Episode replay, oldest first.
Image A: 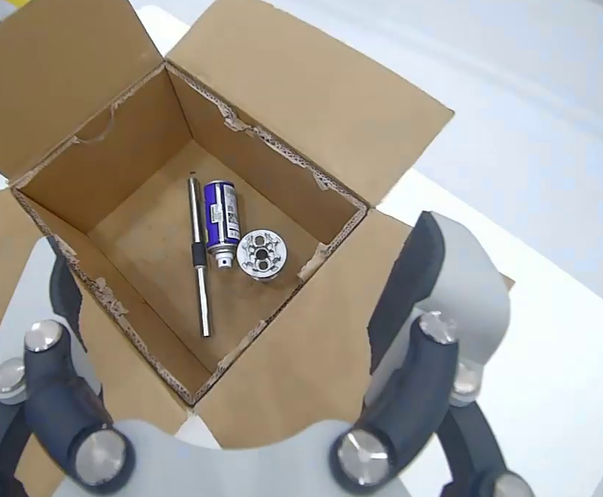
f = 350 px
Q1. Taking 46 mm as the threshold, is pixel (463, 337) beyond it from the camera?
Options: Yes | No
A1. Yes

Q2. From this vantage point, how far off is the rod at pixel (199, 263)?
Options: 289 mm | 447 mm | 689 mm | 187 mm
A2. 447 mm

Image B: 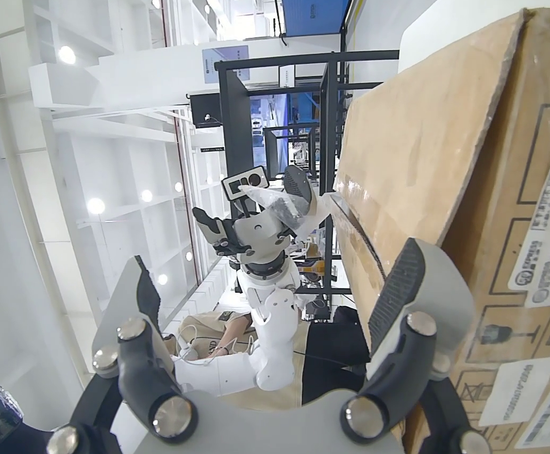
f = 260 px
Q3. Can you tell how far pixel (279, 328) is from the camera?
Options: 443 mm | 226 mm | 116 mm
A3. 443 mm

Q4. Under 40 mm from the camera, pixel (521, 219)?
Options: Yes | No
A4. No

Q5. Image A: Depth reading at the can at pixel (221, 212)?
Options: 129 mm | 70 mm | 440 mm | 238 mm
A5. 440 mm

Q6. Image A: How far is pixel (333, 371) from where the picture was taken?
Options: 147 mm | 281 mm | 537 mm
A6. 281 mm

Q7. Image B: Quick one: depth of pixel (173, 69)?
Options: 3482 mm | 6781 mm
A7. 3482 mm

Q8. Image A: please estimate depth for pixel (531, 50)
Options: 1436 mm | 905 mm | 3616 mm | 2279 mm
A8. 1436 mm

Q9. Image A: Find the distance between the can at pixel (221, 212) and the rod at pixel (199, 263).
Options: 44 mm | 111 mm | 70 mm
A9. 70 mm

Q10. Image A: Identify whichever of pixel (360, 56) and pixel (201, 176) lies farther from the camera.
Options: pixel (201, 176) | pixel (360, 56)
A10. pixel (201, 176)

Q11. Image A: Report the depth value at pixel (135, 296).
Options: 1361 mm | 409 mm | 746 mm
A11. 409 mm

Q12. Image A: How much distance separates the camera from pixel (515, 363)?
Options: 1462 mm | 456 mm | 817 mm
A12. 456 mm

